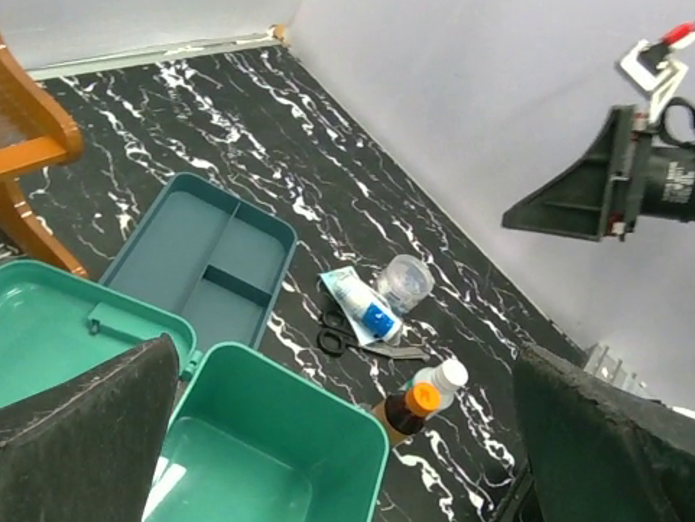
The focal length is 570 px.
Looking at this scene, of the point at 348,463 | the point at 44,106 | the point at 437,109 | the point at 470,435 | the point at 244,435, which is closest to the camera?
the point at 44,106

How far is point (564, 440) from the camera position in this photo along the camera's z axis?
111mm

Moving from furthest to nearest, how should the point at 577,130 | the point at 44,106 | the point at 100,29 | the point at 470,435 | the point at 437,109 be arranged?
the point at 437,109 → the point at 577,130 → the point at 100,29 → the point at 470,435 → the point at 44,106

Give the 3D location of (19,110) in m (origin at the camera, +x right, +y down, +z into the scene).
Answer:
(-0.241, -0.110, 0.417)

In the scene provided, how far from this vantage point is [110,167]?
628mm

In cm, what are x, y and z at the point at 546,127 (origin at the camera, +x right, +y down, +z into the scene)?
(28.3, -18.8, 80.7)

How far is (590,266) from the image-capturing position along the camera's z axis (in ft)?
2.754

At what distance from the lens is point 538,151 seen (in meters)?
0.826

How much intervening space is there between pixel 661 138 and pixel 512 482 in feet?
1.313

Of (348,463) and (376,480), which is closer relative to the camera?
(376,480)

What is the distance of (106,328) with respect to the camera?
0.417 metres

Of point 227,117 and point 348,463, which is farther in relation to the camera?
point 227,117

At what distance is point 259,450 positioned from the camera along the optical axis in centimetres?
50.7

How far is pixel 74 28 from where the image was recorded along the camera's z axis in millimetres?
681

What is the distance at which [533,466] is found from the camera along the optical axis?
5.08 inches

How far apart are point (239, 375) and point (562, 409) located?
14.15 inches

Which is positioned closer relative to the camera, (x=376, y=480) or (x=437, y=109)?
(x=376, y=480)

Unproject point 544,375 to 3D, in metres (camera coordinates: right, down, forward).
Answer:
(0.044, 0.025, 0.124)

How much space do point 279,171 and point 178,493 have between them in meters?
0.440

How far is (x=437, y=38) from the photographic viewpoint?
2.815 feet

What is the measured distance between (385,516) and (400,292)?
249 mm

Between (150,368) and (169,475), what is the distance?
374 mm

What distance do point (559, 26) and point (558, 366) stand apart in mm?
753
